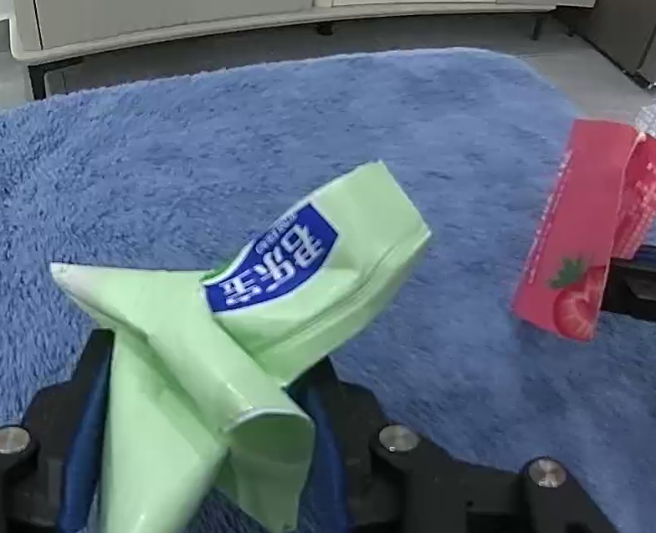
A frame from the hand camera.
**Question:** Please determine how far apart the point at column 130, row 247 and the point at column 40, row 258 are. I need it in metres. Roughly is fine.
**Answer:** roughly 0.03 m

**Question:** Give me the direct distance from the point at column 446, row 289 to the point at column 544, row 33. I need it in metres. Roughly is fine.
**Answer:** roughly 1.75 m

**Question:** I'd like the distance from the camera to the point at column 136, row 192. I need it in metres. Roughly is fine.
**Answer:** roughly 0.20 m

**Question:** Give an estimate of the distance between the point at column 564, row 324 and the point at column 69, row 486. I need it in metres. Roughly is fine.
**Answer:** roughly 0.14 m

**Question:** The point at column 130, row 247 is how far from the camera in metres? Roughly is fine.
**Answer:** roughly 0.18 m

